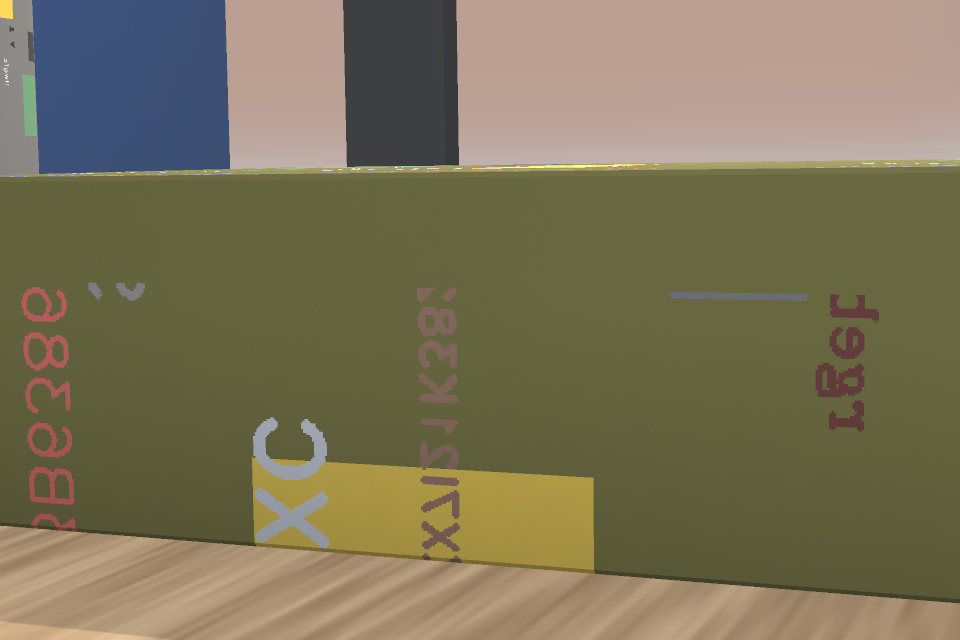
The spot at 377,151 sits 306.8 centimeters from the camera.
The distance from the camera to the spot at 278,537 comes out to 25.7 centimeters.
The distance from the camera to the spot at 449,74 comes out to 302.7 centimeters.
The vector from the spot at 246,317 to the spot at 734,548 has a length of 8.3 centimeters.
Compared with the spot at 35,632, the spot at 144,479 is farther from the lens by 5.1 centimeters.
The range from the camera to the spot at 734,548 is 23.1 centimeters.
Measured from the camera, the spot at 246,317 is 25.5 centimeters away.
